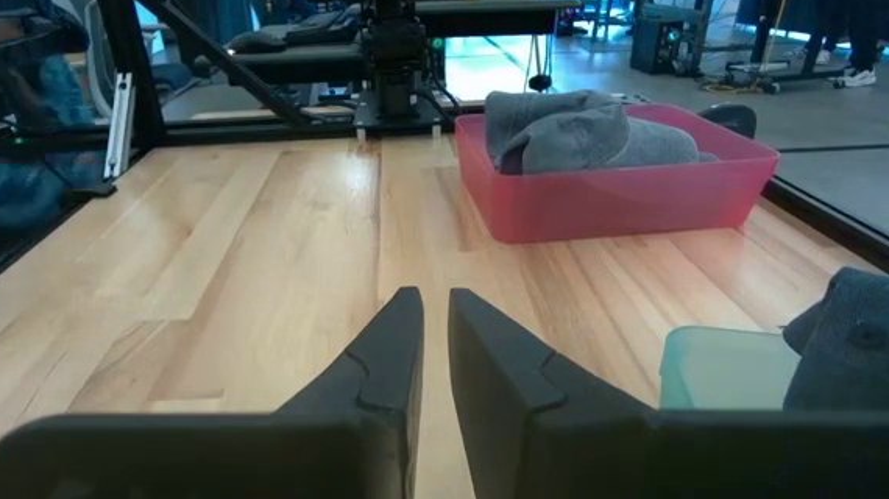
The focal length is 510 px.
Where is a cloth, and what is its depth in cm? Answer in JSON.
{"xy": [562, 133], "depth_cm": 41.0}
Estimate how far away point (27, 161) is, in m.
0.704
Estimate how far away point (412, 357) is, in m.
0.072
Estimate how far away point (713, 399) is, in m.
0.209
